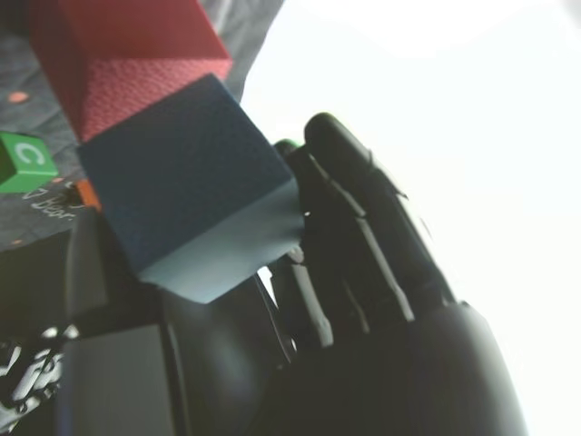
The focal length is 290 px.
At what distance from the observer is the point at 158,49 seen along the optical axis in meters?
0.105

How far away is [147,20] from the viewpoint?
4.18 inches

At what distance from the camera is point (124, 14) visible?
0.102 metres

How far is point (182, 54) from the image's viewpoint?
110 millimetres

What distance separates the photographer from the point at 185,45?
112 millimetres

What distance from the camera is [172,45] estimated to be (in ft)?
0.355

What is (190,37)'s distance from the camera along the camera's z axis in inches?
4.49
